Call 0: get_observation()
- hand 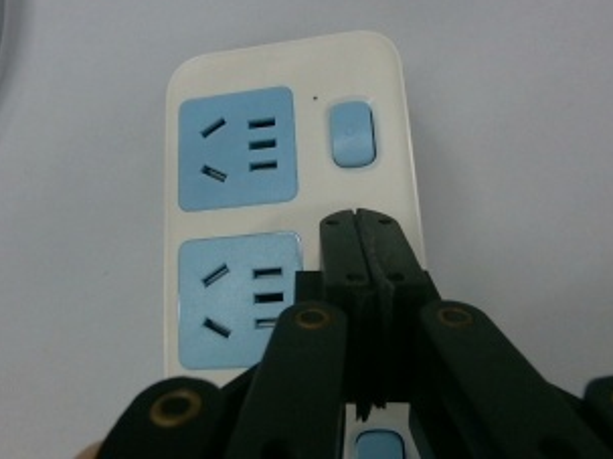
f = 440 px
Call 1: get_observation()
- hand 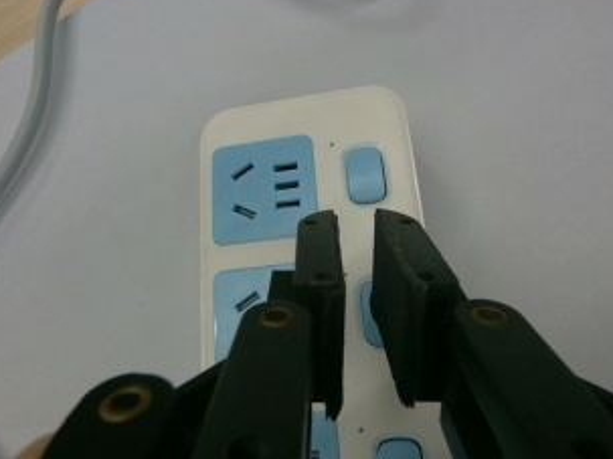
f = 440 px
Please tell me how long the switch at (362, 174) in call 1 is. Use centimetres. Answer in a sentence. Measured end to end, the switch at (362, 174) in call 1 is approximately 1.8 cm.
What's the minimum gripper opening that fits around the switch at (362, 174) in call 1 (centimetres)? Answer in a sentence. A grasp on the switch at (362, 174) in call 1 requires a jaw opening of about 1.2 cm.
